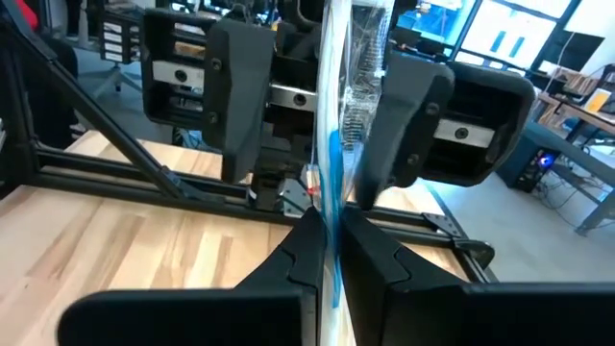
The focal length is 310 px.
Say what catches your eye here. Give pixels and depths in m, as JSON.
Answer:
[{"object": "blue toothbrush", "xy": [332, 144], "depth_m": 0.101}]

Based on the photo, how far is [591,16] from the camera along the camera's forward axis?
3490 mm

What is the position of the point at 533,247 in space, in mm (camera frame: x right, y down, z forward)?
(1589, 540, 2149)

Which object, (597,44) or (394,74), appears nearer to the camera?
(394,74)

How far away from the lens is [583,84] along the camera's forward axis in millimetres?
2970

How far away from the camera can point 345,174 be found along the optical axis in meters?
0.106

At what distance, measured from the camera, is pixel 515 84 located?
0.482ft

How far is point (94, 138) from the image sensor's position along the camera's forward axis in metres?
0.575

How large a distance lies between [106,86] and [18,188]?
2277 mm

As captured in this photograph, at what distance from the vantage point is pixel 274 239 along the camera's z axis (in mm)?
490

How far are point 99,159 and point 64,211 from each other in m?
0.113

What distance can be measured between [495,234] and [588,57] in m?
2.313

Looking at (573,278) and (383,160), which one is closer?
(383,160)

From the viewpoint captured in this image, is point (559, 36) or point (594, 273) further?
point (559, 36)

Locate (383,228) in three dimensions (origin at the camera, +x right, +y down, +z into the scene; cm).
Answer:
(14.0, 10.5, 56.1)

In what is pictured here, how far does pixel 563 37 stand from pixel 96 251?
4215mm

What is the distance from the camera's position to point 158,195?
0.483 m

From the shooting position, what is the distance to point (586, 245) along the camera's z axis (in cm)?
235.4
